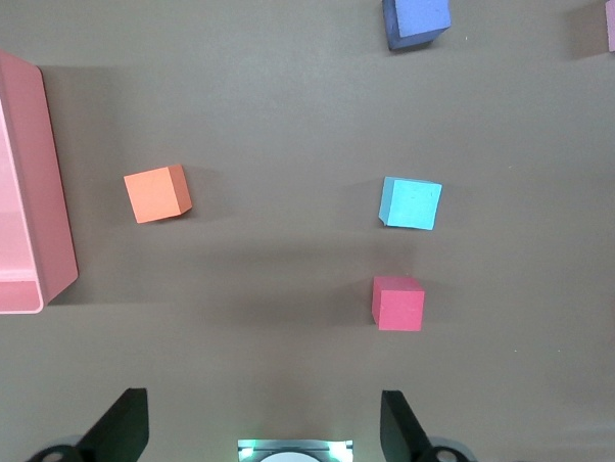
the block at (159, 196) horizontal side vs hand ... Left.
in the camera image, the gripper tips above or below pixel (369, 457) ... Above.
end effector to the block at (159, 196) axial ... 349 mm.
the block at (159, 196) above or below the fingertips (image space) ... Above.
